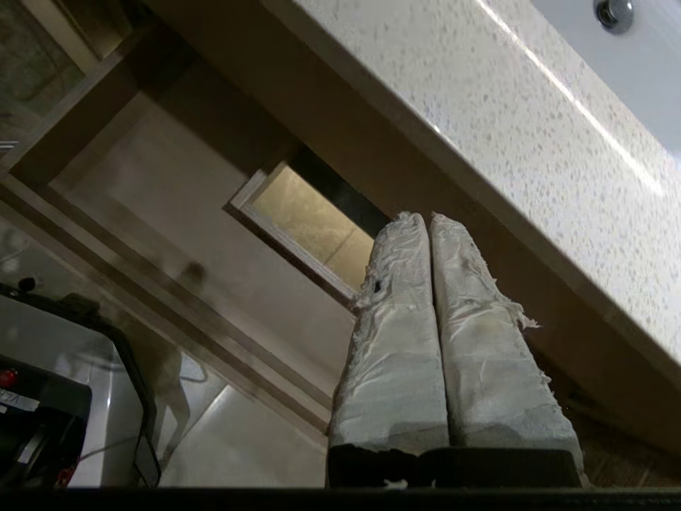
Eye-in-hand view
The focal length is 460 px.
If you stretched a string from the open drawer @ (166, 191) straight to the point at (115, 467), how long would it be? 46.1 centimeters
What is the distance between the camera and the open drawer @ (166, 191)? 78.0 centimeters
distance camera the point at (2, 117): 93.2 centimeters
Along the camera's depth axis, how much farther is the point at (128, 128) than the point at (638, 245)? 42.8 centimeters
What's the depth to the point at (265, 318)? 81.7 centimeters
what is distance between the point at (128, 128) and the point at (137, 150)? 3.8 centimeters
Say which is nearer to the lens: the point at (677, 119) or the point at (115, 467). the point at (677, 119)
